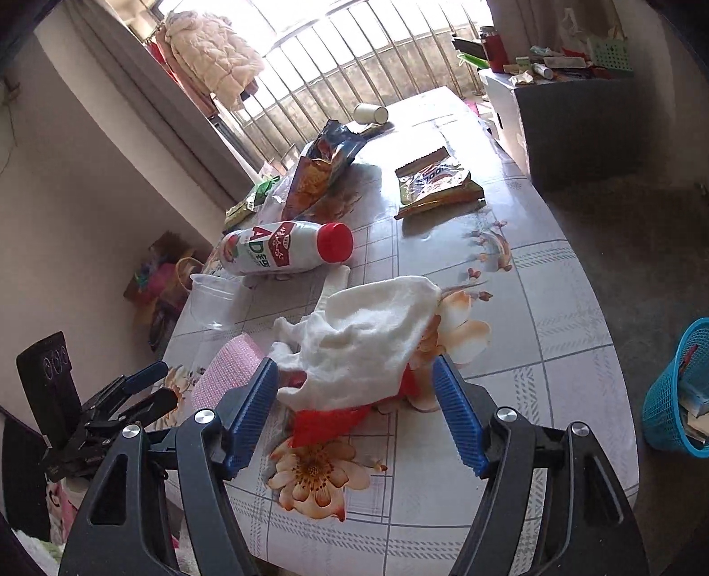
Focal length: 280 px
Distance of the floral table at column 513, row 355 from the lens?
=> I'd say 15.0 cm.
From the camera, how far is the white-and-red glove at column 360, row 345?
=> The white-and-red glove at column 360, row 345 sits about 17.4 cm away.
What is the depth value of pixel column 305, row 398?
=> The camera is 17.7 cm from pixel column 305, row 398.
